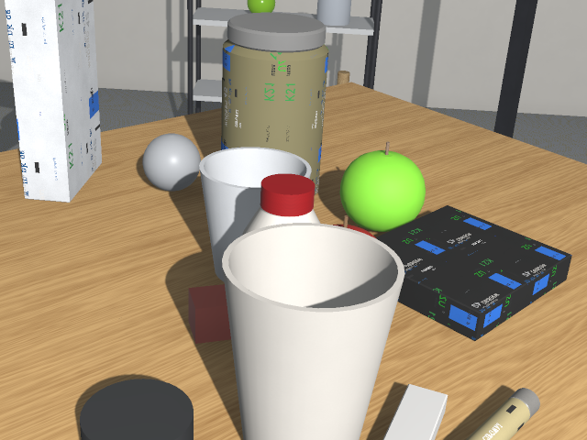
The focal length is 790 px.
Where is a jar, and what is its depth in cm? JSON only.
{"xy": [275, 85], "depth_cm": 60.9}
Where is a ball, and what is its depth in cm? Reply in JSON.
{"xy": [171, 162], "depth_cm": 65.3}
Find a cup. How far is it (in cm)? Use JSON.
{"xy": [307, 347], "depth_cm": 33.9}
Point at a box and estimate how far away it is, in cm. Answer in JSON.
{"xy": [471, 269], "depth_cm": 54.0}
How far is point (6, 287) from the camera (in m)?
0.53
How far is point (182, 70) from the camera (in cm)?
295.6
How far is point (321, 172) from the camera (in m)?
0.74
